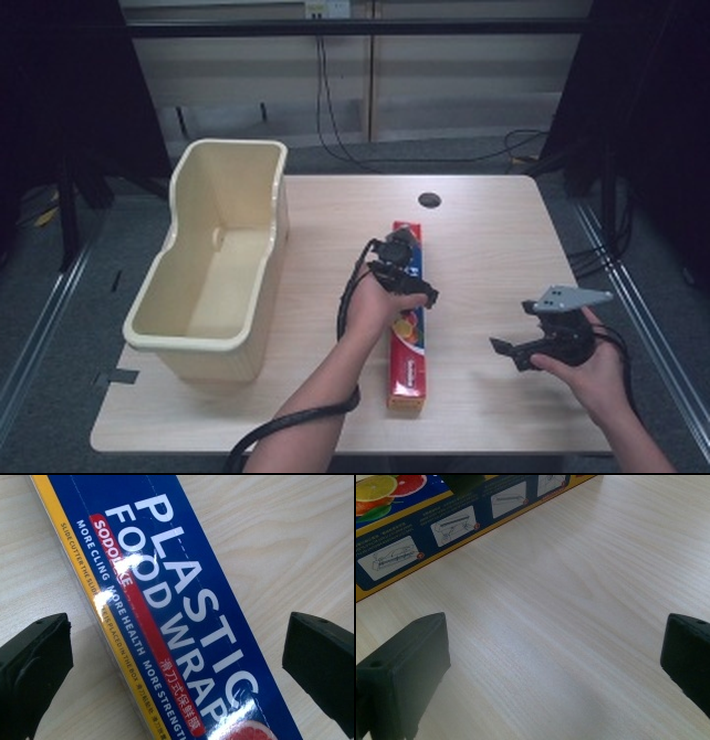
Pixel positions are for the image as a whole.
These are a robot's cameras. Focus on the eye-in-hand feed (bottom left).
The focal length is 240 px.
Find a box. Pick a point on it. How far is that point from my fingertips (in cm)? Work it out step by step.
Where the fingertips would meet: pixel (175, 621), depth ~ 11.2 cm
Box: pixel (168, 602), depth ~ 8.6 cm
Forward = object depth - fingertip depth = 8.6 - 11.2 = -2.6 cm
Right of the fingertips ~ -0.5 cm
Down from the fingertips ~ -0.8 cm
Distance = sqrt(forward**2 + right**2 + down**2) = sqrt((-2.6)**2 + (-0.5)**2 + (-0.8)**2) = 2.8 cm
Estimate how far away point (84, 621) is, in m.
0.128
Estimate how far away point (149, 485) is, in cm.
9.0
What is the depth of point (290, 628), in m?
0.087
